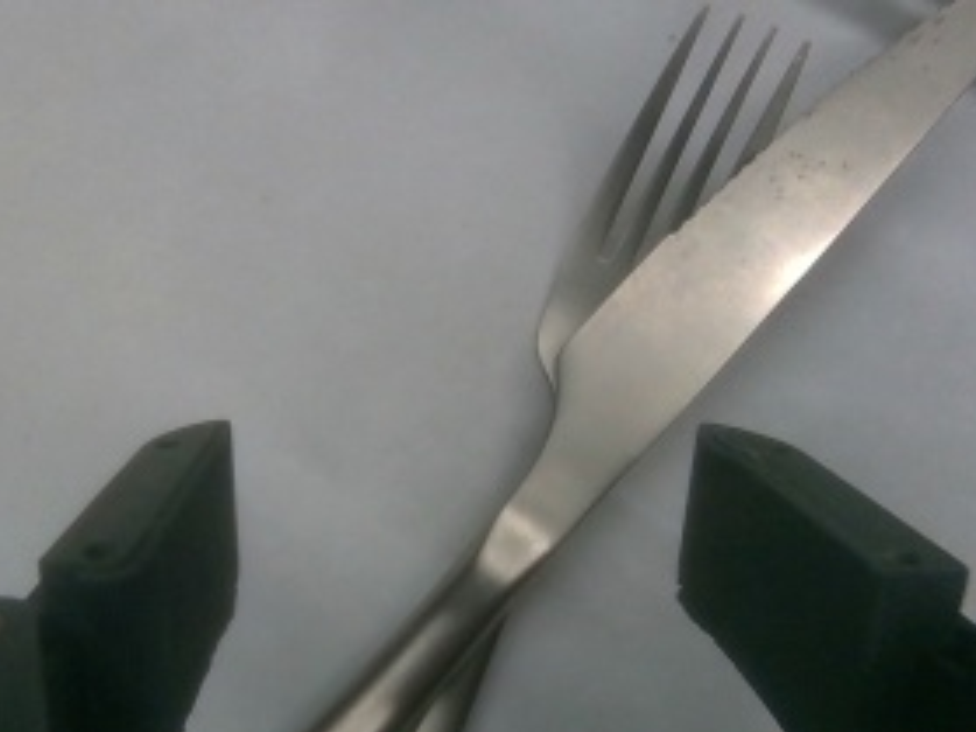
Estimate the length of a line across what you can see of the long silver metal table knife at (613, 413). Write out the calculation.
Actual size: about 1.8 cm
Edges: (561, 367), (647, 443)
Apparent size = sqrt((647 - 561)^2 + (443 - 367)^2) = 115 px
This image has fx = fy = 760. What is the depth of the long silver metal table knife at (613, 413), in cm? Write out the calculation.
Depth = focal length * actual size / apparent size = 760 * 1.8 / 115 = 11.9 cm
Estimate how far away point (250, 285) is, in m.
0.142
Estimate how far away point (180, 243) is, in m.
0.144
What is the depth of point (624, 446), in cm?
12.0
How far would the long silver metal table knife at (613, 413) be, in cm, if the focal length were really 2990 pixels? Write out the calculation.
Depth = focal length * actual size / apparent size = 2990 * 1.8 / 115 = 46.8 cm
